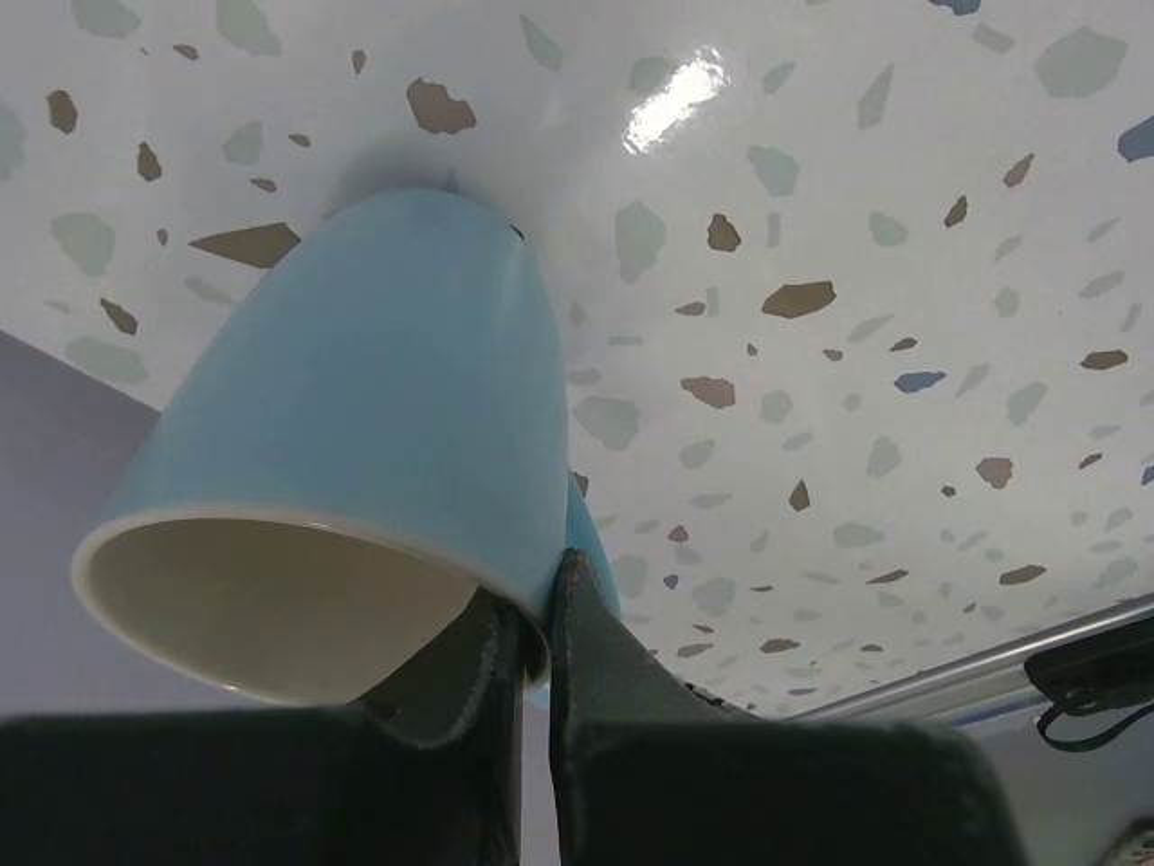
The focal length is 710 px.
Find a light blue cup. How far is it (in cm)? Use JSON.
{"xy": [354, 464], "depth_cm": 10.6}
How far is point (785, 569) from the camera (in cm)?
31.1
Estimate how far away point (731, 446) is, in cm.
25.5
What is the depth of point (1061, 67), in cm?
16.2
